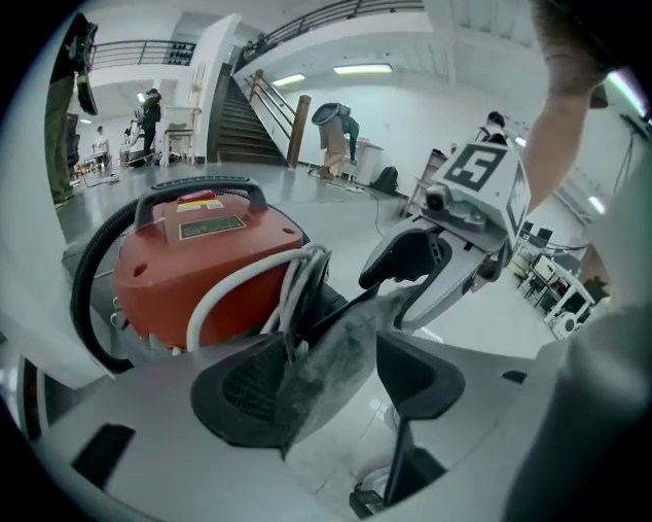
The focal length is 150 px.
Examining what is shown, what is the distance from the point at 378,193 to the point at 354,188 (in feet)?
2.856

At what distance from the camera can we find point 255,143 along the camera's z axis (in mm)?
2142

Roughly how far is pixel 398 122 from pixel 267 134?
251.1 cm

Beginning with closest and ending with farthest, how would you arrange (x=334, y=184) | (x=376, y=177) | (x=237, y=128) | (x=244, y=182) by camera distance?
(x=244, y=182) < (x=334, y=184) < (x=237, y=128) < (x=376, y=177)

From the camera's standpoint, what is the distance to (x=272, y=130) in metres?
2.519

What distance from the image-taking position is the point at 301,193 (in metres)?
0.945

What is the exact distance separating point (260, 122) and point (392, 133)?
2658 mm

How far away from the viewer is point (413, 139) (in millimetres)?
2128

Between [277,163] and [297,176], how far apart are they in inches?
47.73

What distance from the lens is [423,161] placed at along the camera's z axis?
218.6cm

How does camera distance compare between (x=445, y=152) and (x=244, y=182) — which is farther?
(x=445, y=152)

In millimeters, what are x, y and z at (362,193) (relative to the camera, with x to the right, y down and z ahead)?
(388, -726, 1550)

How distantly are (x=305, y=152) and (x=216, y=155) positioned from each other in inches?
108.91

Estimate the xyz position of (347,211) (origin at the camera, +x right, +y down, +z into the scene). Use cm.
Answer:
(14.3, -33.7, 102.1)

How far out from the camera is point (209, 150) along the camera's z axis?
1.394 metres

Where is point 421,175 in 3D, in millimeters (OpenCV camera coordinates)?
(1695, -1529, 2297)

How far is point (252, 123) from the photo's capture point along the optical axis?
225.9cm

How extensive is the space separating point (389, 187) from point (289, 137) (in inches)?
79.81

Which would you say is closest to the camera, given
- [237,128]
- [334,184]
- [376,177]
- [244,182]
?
[244,182]

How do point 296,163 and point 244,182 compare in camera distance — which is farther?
point 296,163

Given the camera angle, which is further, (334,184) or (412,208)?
(412,208)

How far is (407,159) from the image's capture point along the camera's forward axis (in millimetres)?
2332

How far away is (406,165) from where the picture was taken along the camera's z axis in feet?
7.820
